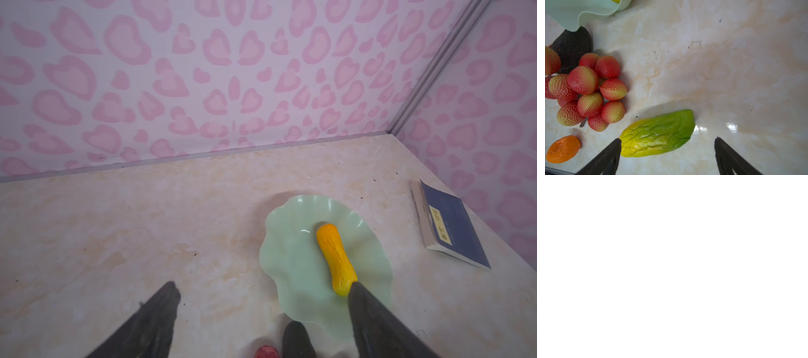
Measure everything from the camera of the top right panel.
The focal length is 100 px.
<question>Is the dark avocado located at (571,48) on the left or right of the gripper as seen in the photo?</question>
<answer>Should be left.</answer>
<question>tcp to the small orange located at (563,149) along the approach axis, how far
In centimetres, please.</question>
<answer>Roughly 7 cm.</answer>
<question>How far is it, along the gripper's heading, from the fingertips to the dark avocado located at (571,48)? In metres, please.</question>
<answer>Around 0.12 m to go.</answer>
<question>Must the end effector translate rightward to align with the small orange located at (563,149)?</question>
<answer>no</answer>
